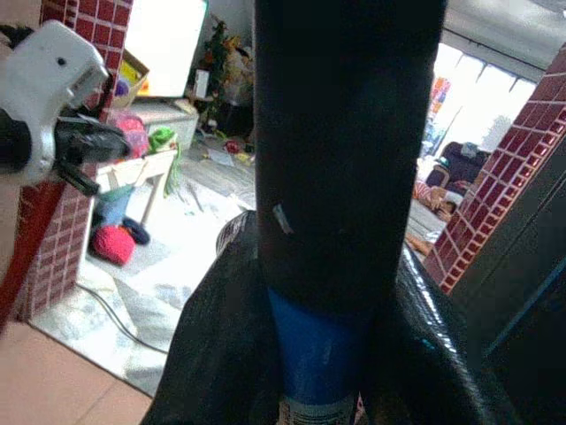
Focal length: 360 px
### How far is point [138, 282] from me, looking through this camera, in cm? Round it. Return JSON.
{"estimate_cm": 130}

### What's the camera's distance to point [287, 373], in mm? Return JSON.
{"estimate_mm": 65}

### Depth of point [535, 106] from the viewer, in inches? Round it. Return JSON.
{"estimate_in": 26}

